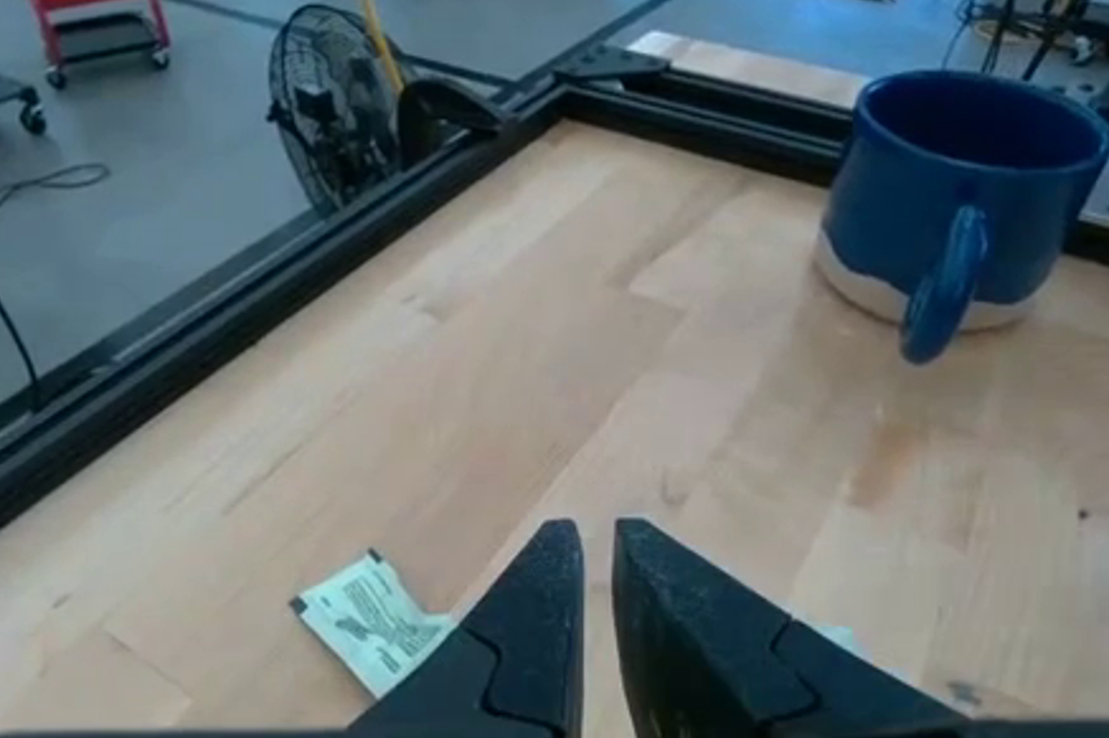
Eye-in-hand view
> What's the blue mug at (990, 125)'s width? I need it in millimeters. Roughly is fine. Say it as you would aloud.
Ninety-eight millimetres.
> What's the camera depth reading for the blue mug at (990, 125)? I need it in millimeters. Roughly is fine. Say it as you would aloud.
Three hundred eighty-seven millimetres.
